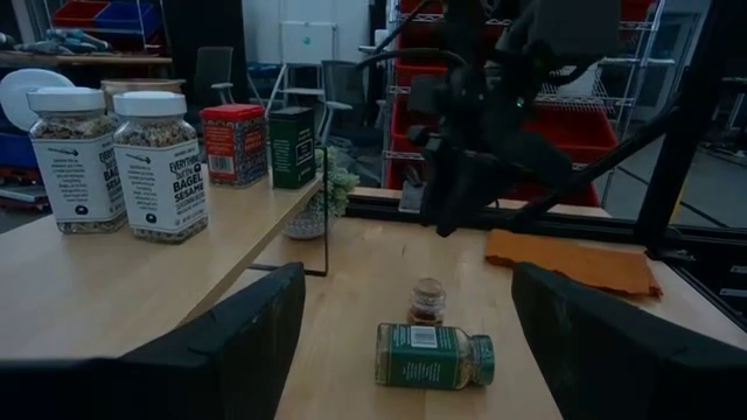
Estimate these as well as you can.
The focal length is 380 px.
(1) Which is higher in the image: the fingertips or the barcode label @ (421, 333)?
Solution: The fingertips are higher in the image.
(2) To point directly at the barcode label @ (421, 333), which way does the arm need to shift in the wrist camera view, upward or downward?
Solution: Looks like down.
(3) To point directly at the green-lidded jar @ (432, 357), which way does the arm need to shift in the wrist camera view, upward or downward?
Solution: Looks like down.
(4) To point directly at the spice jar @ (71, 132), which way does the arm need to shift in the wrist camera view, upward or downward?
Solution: Looks like up.
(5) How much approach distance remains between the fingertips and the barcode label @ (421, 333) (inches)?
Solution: Roughly 7.9 in ahead of the tips.
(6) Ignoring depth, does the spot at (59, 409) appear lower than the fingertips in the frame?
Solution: Yes.
